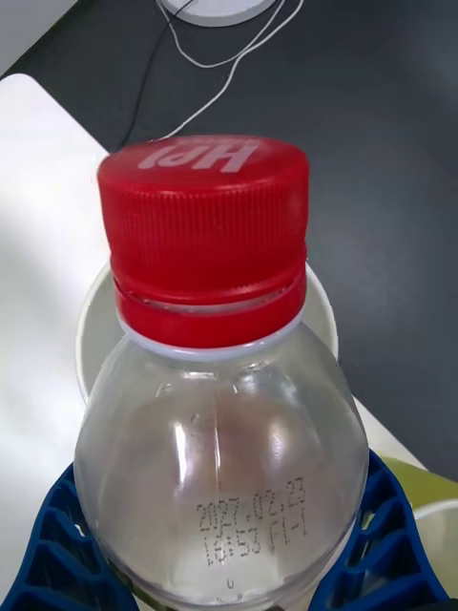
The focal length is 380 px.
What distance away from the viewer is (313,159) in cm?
132.2

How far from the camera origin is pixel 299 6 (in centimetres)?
142.8

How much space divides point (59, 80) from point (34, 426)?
1.491 meters

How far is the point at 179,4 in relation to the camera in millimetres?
1420

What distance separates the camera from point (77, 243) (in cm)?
56.5

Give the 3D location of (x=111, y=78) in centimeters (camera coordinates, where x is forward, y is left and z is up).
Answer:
(145.9, 44.6, 90.3)

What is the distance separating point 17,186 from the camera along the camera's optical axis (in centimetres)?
58.8

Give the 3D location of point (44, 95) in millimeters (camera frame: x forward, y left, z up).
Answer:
(608, 296, 348)

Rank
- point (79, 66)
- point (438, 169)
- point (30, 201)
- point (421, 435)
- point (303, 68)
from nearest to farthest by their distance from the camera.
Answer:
1. point (30, 201)
2. point (421, 435)
3. point (438, 169)
4. point (303, 68)
5. point (79, 66)

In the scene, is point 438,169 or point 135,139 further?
point 135,139

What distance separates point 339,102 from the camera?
4.418 feet

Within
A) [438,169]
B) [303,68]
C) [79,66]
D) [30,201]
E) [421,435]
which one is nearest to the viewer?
[30,201]

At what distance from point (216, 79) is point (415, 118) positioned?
0.740m

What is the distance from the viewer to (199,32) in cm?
144.9

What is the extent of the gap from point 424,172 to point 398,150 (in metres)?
0.117

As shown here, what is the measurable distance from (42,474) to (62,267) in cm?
29.7

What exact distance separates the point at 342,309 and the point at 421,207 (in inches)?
17.50

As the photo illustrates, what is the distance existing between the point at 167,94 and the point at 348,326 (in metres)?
1.092

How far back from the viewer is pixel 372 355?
3.935 feet

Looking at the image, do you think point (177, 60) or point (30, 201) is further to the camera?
point (177, 60)

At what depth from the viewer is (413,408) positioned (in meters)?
1.158

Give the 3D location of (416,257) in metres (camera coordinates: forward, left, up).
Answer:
(1.234, -0.634, 0.169)

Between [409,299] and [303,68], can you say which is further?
[303,68]
